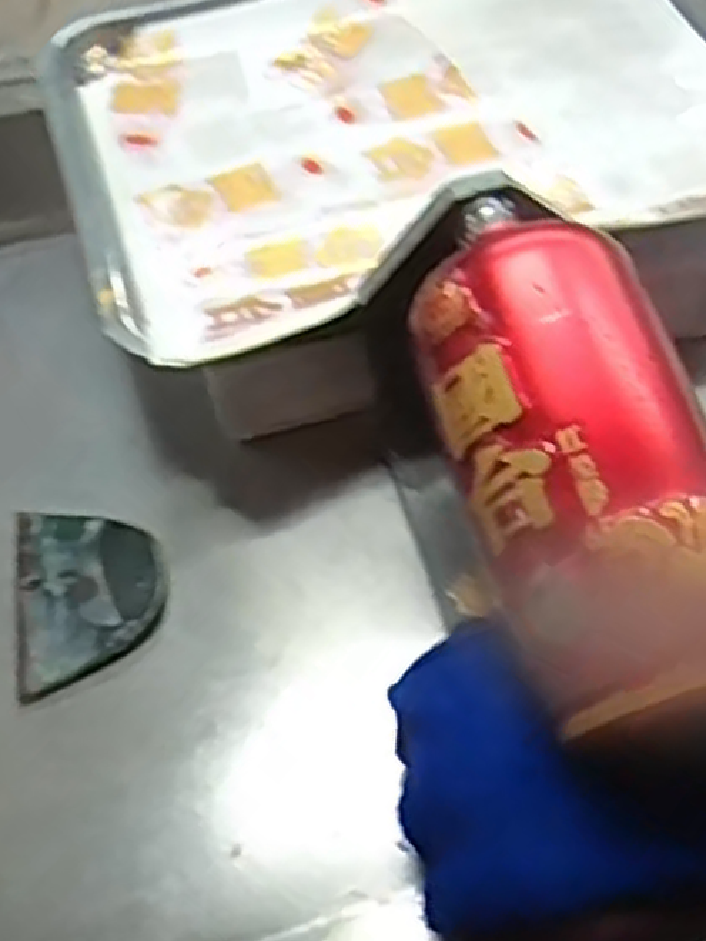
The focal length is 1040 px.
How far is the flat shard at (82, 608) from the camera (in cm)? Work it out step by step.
Endpoints: (29, 511), (29, 704)
True size ≈ 7.9 cm
Apparent size = 704 - 511 = 193 px
Distance = focal length · true size / apparent size = 1040 · 7.9 / 193 = 42.6 cm
